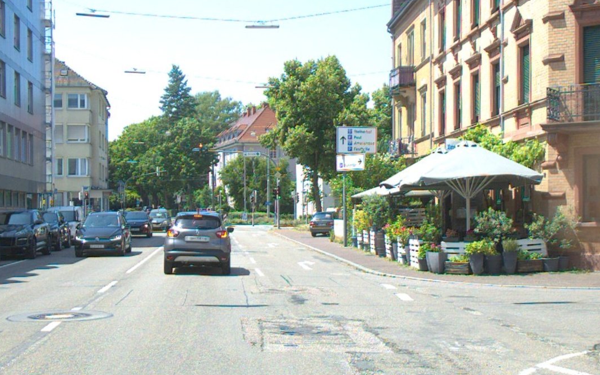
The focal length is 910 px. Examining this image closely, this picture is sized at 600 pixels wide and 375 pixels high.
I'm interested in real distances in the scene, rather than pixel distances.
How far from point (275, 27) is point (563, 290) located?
1898cm

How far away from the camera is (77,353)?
9.93 m

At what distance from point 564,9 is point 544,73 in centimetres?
183

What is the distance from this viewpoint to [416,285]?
21133mm

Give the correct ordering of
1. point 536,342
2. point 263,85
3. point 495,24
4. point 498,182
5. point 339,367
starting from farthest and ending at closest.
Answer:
1. point 263,85
2. point 495,24
3. point 498,182
4. point 536,342
5. point 339,367

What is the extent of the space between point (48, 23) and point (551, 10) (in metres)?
36.7

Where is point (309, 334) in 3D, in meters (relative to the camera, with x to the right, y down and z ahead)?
(0.13, 1.89, 12.10)

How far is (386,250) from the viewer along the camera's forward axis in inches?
1296

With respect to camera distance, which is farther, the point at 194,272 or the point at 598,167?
the point at 598,167

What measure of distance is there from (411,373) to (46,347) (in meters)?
4.23

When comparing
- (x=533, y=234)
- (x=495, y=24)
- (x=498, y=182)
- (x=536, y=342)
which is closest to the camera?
(x=536, y=342)

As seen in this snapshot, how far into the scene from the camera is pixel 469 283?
22.1m

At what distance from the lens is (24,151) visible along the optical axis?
1908 inches

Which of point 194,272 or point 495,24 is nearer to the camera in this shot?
point 194,272

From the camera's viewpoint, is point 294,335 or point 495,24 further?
point 495,24

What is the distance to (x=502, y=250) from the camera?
2562cm

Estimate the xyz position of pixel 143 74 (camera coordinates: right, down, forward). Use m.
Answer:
(-9.57, -6.63, 55.35)

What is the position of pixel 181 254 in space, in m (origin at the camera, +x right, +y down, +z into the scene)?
(-2.99, 1.62, 22.68)

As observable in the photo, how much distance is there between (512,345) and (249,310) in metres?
4.79

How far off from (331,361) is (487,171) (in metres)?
17.2

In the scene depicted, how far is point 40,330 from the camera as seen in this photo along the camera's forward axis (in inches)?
465

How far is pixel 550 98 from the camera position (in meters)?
26.3

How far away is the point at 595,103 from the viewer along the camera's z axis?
27.2 meters
